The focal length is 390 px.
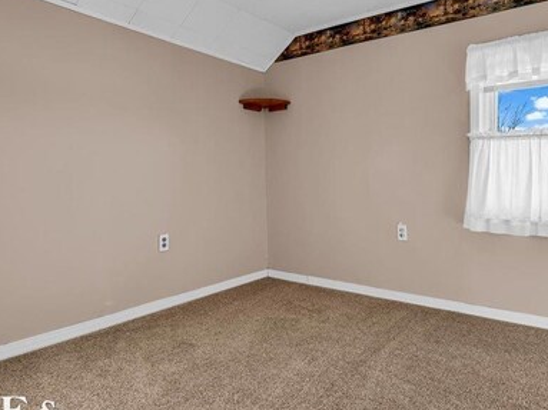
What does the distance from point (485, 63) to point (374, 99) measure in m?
0.92

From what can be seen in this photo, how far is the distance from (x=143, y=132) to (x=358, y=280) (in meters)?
2.08

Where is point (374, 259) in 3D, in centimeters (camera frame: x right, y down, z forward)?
(85, 45, 323)

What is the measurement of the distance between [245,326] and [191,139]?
1.56m

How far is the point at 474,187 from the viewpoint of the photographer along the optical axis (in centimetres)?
253

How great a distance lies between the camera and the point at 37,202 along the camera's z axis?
2.61 metres

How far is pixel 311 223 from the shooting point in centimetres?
363

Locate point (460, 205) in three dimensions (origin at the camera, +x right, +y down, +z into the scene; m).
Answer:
(1.36, 0.00, 2.71)

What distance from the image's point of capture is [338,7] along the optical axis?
3.01m

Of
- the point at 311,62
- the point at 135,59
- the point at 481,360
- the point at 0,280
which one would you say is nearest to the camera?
the point at 481,360

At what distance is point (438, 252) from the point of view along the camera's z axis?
285cm

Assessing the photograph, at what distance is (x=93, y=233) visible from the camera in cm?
285

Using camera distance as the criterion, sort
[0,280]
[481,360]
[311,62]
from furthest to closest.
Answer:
[311,62] > [0,280] > [481,360]

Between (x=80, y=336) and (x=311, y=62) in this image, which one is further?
(x=311, y=62)

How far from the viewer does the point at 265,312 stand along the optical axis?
119 inches

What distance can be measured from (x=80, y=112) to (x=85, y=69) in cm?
29

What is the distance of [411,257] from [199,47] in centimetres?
243

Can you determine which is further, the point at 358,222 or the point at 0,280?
the point at 358,222

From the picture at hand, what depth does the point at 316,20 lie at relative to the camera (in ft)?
10.8

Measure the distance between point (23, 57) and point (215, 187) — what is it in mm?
1589

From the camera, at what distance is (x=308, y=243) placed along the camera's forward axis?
12.0ft

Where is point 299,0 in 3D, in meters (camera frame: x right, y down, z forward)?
(0.21, -1.58, 2.94)

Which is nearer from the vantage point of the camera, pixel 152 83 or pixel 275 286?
pixel 152 83
